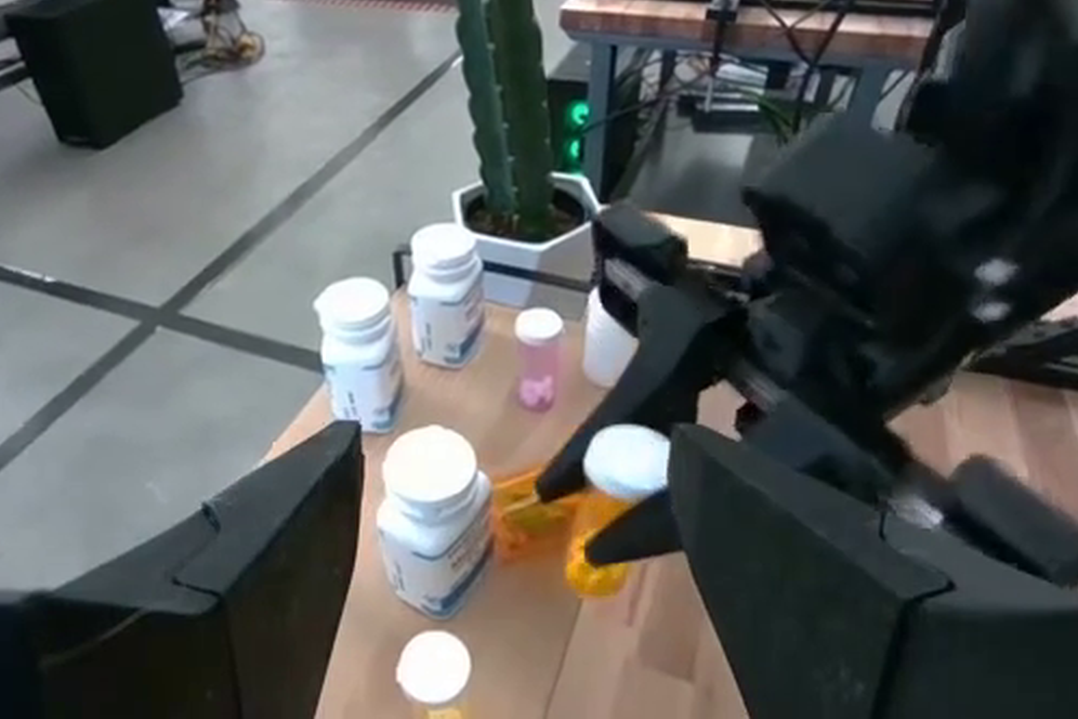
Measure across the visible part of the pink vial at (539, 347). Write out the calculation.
Actual size ≈ 6.4 cm
Edges: (539, 308), (539, 410)
Size in the image = 410 - 308 = 102 px
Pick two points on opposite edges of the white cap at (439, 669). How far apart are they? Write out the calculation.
Actual size ≈ 2.6 cm
Edges: (400, 657), (468, 679)
Size in the image = sqrt((468 - 400)^2 + (679 - 657)^2) = 71 px
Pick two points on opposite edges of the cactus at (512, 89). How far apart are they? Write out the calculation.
Actual size ≈ 6.0 cm
Edges: (471, 96), (543, 84)
Size in the image = sqrt((543 - 471)^2 + (96 - 84)^2) = 73 px
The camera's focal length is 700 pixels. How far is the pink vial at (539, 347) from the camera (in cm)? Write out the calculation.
Depth = focal length * actual size / size in the image = 700 * 6.4 / 102 = 43.9 cm
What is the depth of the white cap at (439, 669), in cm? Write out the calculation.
Depth = focal length * actual size / size in the image = 700 * 2.6 / 71 = 25.6 cm
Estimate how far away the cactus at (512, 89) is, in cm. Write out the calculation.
Depth = focal length * actual size / size in the image = 700 * 6.0 / 73 = 57.5 cm
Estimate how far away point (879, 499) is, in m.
0.20
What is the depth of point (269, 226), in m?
2.55
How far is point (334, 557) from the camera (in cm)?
8.8
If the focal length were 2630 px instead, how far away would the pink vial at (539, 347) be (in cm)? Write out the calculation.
Depth = focal length * actual size / size in the image = 2630 * 6.4 / 102 = 165.0 cm
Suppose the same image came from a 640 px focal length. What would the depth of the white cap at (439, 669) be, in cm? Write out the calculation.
Depth = focal length * actual size / size in the image = 640 * 2.6 / 71 = 23.4 cm
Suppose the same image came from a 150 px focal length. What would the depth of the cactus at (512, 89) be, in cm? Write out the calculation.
Depth = focal length * actual size / size in the image = 150 * 6.0 / 73 = 12.3 cm
